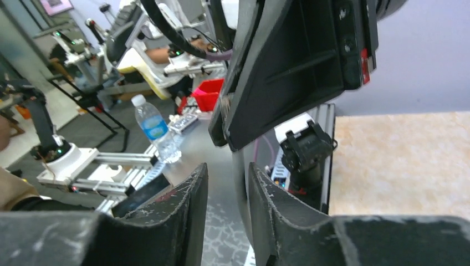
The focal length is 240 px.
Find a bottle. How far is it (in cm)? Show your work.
Location: (149, 118)
Endpoints: (146, 134), (165, 123)
Apparent span = √((165 - 146)² + (134 - 123)²) = 22 px
Real span ≈ 6.1 cm
Distance from the camera = focal length × real span / apparent span = 240 × 6.1 / 22 = 66.5 cm
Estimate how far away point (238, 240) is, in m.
0.469
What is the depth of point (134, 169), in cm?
76.9
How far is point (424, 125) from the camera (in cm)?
56.0
